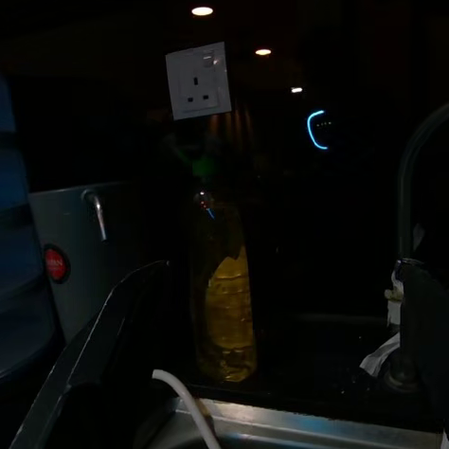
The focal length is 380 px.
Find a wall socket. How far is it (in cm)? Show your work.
Location: (198, 80)
Opposite edges: (194, 49), (203, 114)
Apparent span = √((203 − 194)² + (114 − 49)²) = 66 px
Real span ≈ 7.9 cm
Depth = focal length × real span / apparent span = 380 × 7.9 / 66 = 45.5 cm
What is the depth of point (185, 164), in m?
0.426
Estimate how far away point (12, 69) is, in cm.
54.6
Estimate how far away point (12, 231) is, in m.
0.507
